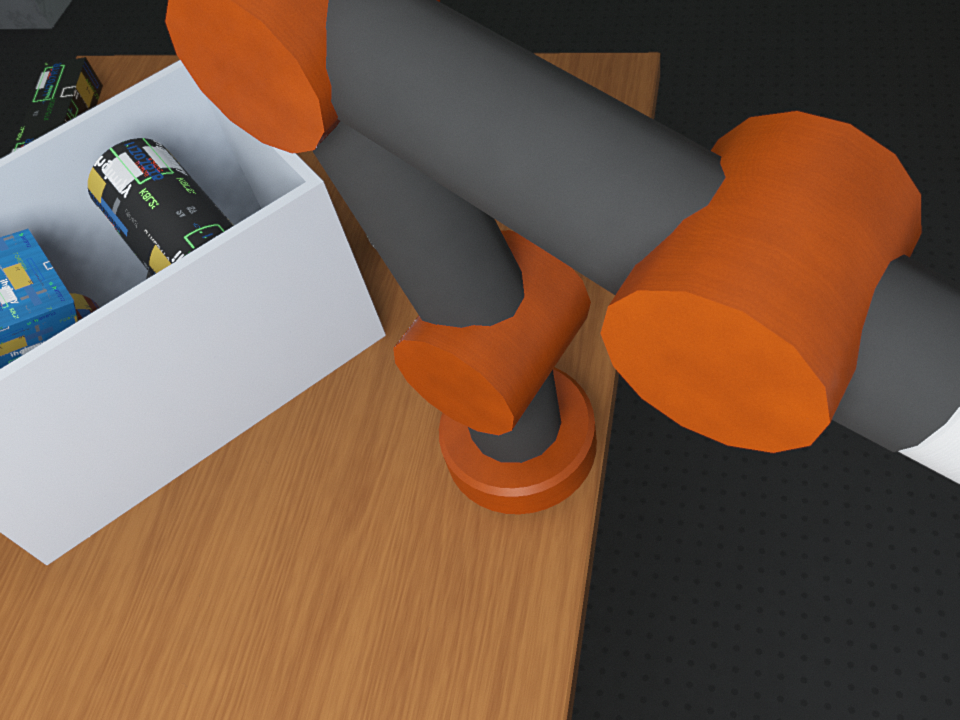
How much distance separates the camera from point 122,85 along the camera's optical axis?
3.235ft

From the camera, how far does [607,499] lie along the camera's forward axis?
130.9cm

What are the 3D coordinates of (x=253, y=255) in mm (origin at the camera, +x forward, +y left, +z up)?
(596, 148, 68)

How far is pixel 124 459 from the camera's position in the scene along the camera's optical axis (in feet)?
2.099

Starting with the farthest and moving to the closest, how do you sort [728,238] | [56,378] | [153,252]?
[153,252] > [56,378] > [728,238]

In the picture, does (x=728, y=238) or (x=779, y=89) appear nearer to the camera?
(x=728, y=238)

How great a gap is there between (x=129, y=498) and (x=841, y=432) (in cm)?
101.0

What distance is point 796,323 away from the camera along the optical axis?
0.276 meters

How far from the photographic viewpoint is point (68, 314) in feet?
2.093

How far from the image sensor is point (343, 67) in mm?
363

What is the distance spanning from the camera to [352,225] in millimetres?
808

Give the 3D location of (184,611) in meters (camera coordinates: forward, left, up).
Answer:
(0.621, 0.202, -0.172)

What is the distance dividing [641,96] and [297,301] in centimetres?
39.9

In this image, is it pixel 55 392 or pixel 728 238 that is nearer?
pixel 728 238

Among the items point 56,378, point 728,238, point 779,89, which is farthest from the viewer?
point 779,89

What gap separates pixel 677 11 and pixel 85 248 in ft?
5.040

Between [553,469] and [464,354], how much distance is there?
0.147 metres

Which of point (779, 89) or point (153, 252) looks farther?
point (779, 89)

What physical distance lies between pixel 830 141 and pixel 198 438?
50.7cm

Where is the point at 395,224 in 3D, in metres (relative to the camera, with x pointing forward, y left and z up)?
(0.447, 0.041, 0.066)

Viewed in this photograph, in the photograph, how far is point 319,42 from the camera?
36.2cm

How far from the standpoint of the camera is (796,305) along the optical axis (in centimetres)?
27.8

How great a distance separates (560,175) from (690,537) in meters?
1.016
